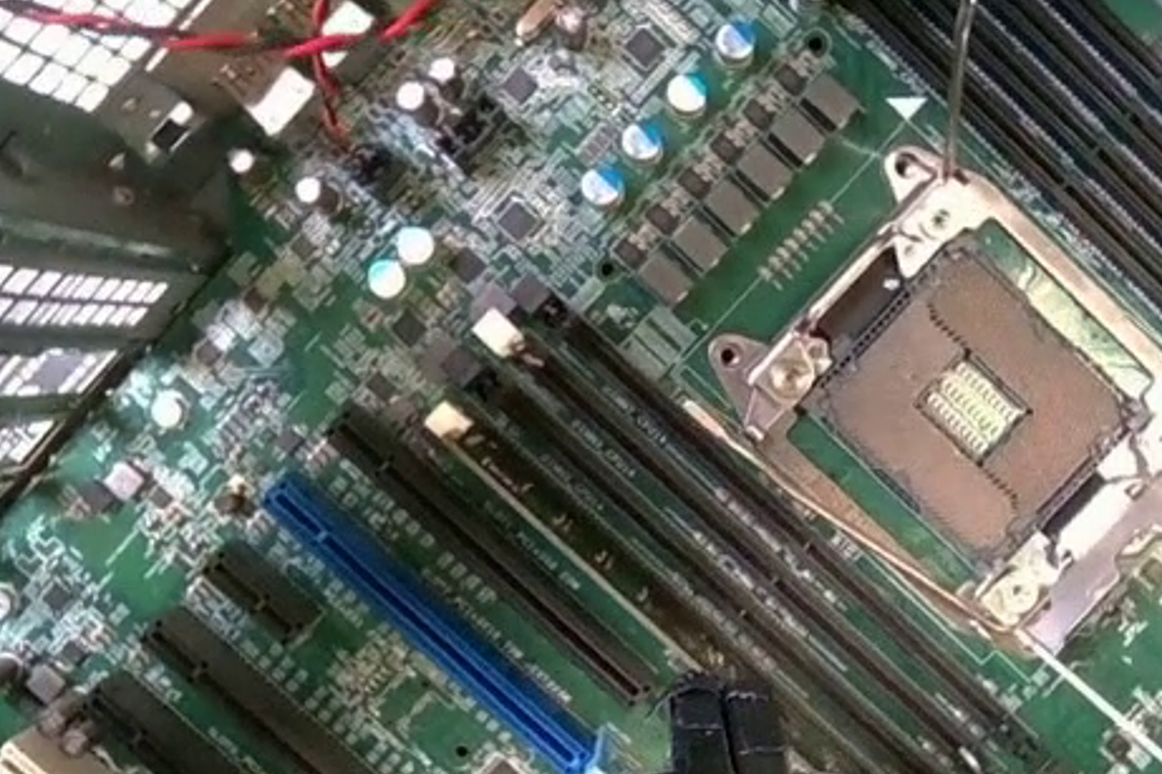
What's the empty CPU socket's width?
approximately 0.060 meters
How far is the motherboard at (598,109) from the empty CPU socket at (964,394)?
approximately 0.101 meters
